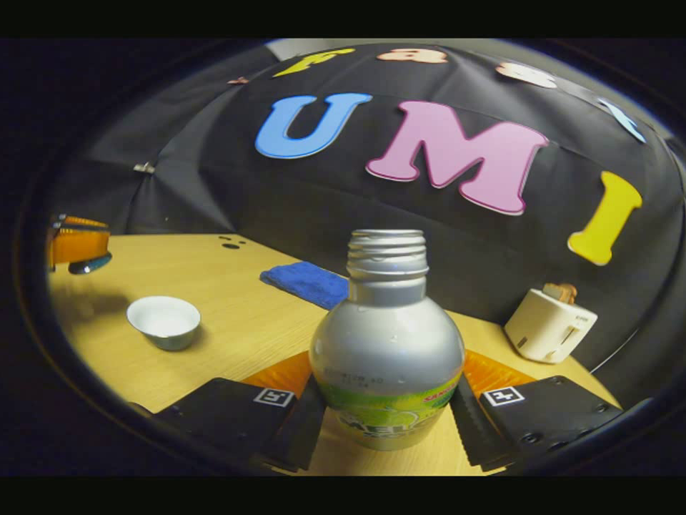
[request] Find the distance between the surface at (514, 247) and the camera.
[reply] approx. 36.0 cm
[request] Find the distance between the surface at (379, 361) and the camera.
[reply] approx. 7.1 cm
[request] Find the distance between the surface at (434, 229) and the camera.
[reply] approx. 42.0 cm
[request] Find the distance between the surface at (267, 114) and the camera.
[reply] approx. 46.6 cm
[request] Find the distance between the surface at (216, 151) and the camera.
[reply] approx. 48.0 cm
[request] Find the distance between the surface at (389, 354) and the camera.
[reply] approx. 7.1 cm
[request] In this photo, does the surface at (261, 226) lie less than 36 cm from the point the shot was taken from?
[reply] no
